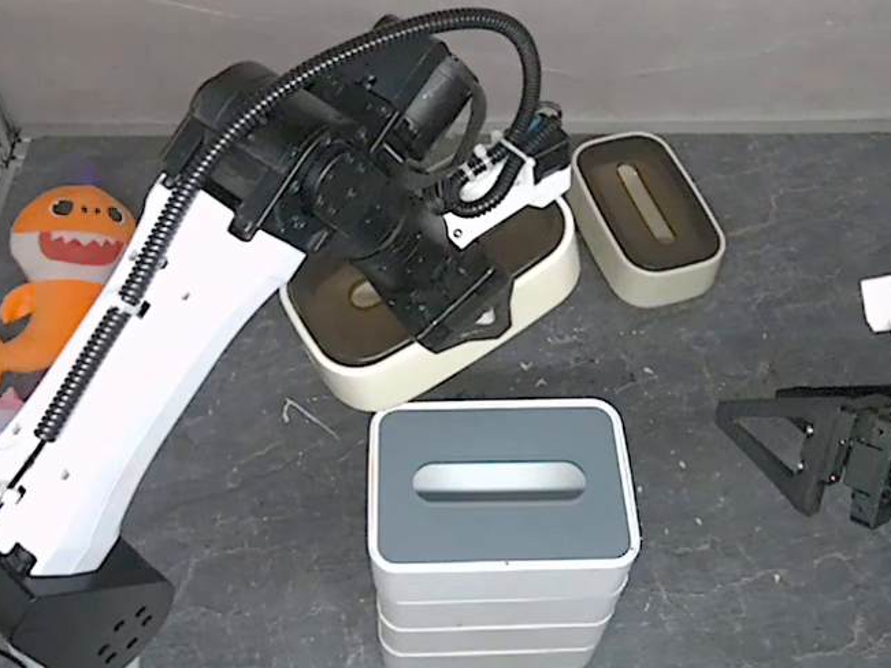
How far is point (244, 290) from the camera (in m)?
0.451
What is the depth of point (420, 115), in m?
0.528
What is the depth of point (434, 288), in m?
0.583
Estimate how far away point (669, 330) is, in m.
1.051
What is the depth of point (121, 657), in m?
0.499
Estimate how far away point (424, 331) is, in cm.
57.4
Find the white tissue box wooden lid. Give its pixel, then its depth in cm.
(407, 645), 79.7 cm
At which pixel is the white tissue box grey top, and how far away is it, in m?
(568, 620), 0.738 m
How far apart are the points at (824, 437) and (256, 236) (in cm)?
33.4
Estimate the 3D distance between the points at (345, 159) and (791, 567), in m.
0.664
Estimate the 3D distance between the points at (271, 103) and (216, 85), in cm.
3.8
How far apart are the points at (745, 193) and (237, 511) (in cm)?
68.2
